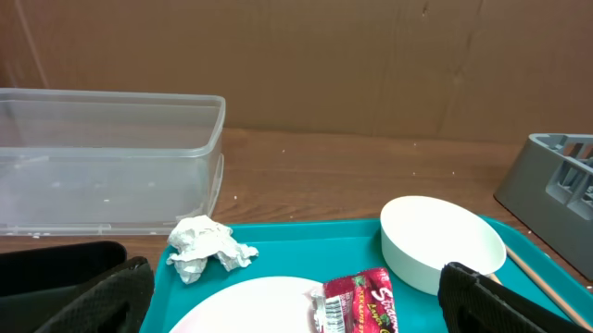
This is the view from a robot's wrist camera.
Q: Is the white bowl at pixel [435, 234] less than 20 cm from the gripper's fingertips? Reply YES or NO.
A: NO
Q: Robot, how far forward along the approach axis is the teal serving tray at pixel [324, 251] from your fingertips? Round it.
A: 18 cm
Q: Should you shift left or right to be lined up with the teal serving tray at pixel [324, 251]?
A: right
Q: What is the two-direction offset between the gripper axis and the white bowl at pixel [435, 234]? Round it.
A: 16 cm right; 15 cm down
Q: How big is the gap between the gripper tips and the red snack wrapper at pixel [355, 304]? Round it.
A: 16 cm
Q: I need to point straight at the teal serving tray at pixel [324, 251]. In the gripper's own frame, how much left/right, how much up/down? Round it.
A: 3 cm right; 16 cm down
